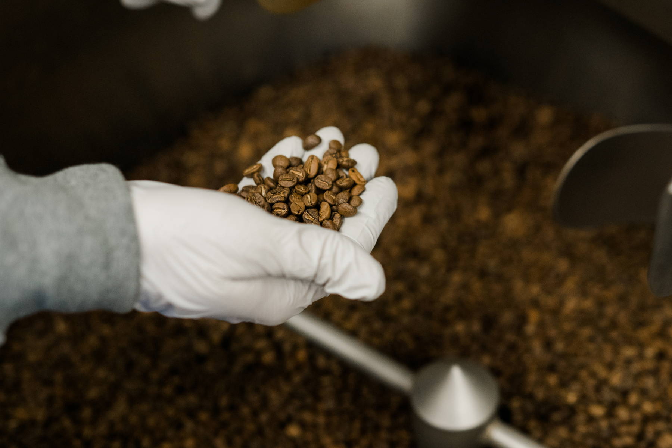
Which has the larger distance to the camera, the white latex glove located at (x=255, y=248) or the pile of coffee bean located at (x=308, y=186)? Format: JSON
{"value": "pile of coffee bean"}

What's the real length of the pile of coffee bean located at (x=308, y=186), longest dimension in mm? Format: JSON
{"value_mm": 97}

Is the width of the white latex glove located at (x=255, y=248) above 50 mm? Format: JSON
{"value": true}

Give an estimate of the distance between the white latex glove located at (x=255, y=248) and the pile of coffee bean located at (x=308, y=186). In mm, please. Format: JSON
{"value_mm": 94}

